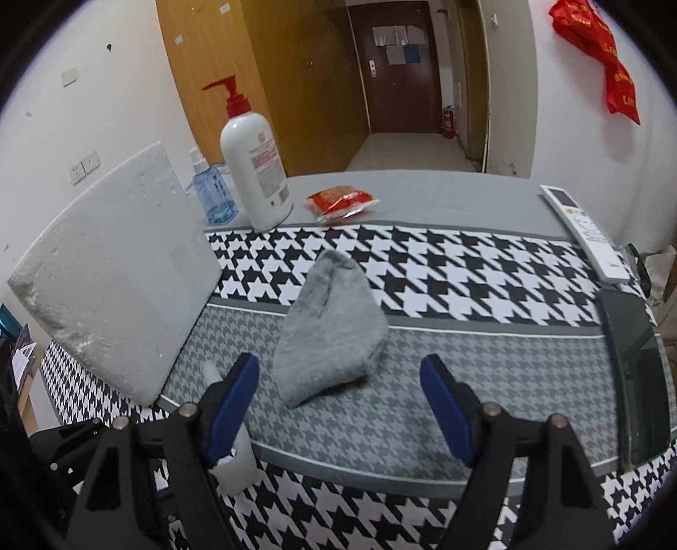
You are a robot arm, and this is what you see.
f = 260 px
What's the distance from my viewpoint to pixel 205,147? 1291 millimetres
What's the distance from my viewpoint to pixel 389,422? 138 millimetres
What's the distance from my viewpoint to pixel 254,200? 277 millimetres
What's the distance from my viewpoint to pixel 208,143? 1267 millimetres
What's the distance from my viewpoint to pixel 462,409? 67 millimetres
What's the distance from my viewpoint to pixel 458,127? 2468 millimetres
